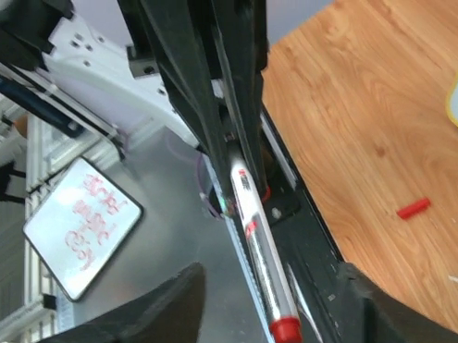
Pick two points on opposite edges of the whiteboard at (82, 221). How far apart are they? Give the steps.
Actual span ≈ 20.6 cm
Edges: (48, 267), (112, 183)
Apparent span = √((112 - 48)² + (267 - 183)²) = 106 px
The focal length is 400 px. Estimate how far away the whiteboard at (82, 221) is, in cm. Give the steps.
Distance = focal length × actual span / apparent span = 400 × 20.6 / 106 = 77.7 cm
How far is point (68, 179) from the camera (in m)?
0.87
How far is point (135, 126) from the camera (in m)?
0.84
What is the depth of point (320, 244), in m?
0.54
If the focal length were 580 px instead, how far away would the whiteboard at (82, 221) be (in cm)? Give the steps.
Distance = focal length × actual span / apparent span = 580 × 20.6 / 106 = 112.7 cm
